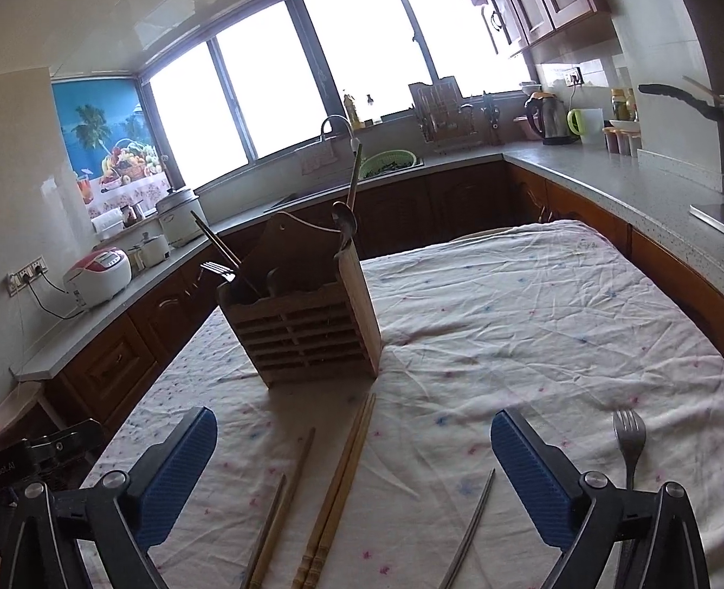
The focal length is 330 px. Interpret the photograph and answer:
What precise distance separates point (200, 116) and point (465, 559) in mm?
2689

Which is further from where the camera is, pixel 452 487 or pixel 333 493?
pixel 333 493

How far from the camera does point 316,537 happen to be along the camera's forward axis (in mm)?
195

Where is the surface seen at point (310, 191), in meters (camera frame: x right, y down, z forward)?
(-0.298, -0.602, 1.874)

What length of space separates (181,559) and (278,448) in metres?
0.15

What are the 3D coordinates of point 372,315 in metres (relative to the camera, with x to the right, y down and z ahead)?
(0.012, 0.024, 0.377)

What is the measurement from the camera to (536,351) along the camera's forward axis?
0.994 feet

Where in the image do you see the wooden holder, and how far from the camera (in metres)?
(309, 314), 0.328 metres

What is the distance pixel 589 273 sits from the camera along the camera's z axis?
38.5 centimetres

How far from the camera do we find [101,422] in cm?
78.2

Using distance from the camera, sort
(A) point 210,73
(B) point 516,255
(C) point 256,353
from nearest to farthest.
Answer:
1. (C) point 256,353
2. (B) point 516,255
3. (A) point 210,73

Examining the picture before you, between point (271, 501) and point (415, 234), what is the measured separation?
1.34 meters

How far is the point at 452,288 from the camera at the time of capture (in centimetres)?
47.0

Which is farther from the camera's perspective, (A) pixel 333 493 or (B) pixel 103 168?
(B) pixel 103 168

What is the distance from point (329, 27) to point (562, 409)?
234.3cm

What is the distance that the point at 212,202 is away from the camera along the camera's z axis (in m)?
2.17

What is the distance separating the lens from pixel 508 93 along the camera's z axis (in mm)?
1612

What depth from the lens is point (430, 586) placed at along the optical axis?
0.14m
